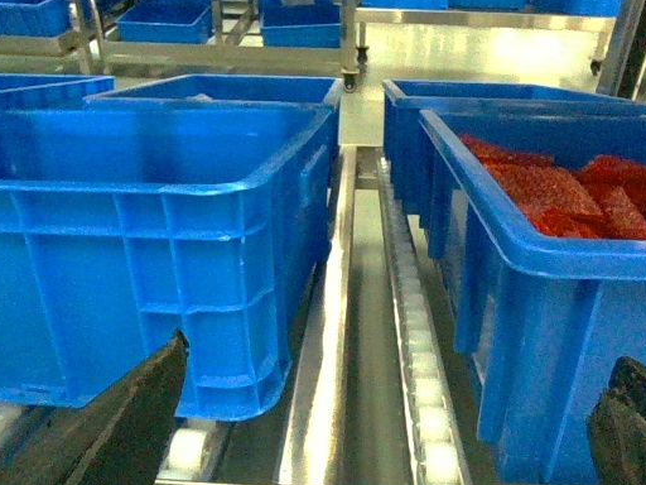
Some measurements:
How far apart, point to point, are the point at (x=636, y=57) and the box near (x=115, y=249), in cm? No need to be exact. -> 94
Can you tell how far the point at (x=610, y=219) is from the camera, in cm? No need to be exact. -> 51
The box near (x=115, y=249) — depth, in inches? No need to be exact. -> 12
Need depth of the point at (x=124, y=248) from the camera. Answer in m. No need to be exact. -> 0.30
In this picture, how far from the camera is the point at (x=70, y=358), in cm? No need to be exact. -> 34
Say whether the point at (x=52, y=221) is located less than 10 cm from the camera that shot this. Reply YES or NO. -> NO
